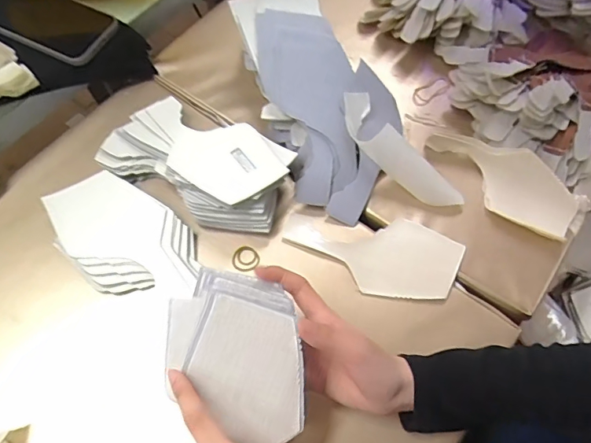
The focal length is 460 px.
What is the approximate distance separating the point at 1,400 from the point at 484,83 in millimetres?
570

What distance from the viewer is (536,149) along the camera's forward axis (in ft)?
1.62

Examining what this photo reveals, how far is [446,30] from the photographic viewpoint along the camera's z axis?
563 millimetres

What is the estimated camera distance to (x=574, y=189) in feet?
1.61

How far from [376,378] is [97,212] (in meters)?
0.32

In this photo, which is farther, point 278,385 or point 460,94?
point 460,94

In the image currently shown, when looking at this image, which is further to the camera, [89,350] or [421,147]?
[421,147]

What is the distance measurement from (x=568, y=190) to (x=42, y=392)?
1.850 ft

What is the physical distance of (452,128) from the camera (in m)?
0.54

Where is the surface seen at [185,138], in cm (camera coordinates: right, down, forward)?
(-11.6, -8.8, 49.7)

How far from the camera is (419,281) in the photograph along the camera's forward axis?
0.46 metres

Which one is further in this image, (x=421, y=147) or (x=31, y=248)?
(x=421, y=147)

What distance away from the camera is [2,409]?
41.0 cm

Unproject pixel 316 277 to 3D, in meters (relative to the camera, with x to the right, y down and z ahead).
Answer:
(0.022, 0.057, 0.466)

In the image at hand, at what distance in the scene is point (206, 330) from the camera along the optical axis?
1.154 ft

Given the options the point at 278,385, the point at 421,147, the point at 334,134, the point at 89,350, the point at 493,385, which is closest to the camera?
the point at 278,385

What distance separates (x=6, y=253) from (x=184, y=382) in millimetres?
256

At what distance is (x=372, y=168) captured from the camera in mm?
494

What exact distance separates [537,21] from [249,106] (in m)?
0.40

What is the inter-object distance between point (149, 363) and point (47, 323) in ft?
0.35

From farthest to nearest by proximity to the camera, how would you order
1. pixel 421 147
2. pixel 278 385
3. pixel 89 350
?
1. pixel 421 147
2. pixel 89 350
3. pixel 278 385

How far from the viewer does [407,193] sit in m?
0.50

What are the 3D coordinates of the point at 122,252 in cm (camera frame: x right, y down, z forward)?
(-16.9, 3.1, 45.7)
